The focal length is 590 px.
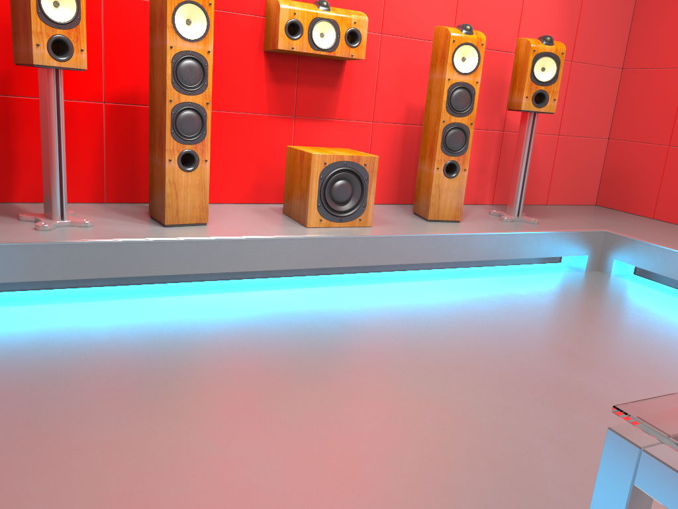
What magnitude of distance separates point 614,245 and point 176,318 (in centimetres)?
253

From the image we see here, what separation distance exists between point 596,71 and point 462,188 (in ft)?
5.64

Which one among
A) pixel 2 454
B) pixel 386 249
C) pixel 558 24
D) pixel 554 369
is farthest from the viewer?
pixel 558 24

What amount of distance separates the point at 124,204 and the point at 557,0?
3.01 meters

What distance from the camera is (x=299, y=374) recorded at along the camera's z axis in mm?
1885

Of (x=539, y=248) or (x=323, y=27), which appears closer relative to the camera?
(x=323, y=27)

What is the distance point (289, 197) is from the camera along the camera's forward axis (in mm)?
3055

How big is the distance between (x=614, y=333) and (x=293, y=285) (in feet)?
4.69

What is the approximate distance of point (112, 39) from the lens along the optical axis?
2.83 metres

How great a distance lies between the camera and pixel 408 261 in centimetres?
294

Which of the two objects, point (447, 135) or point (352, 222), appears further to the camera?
point (447, 135)

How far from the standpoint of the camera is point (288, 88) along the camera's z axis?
325 cm

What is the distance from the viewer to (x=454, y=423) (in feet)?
5.49

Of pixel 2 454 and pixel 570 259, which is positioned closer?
pixel 2 454

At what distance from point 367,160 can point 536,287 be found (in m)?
1.12

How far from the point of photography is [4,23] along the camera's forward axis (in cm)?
263

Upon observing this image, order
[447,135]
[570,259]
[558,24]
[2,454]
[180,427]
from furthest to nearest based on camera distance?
1. [558,24]
2. [570,259]
3. [447,135]
4. [180,427]
5. [2,454]

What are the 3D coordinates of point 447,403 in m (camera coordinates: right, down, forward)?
(0.33, 0.45, 1.78)

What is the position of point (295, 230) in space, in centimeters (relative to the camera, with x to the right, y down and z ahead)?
(-21, -11, 278)

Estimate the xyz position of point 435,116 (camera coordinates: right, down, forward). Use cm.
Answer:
(52, -75, 319)

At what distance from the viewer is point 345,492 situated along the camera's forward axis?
134cm

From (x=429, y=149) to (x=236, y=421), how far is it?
2.11 metres

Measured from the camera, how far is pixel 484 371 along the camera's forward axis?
203 cm
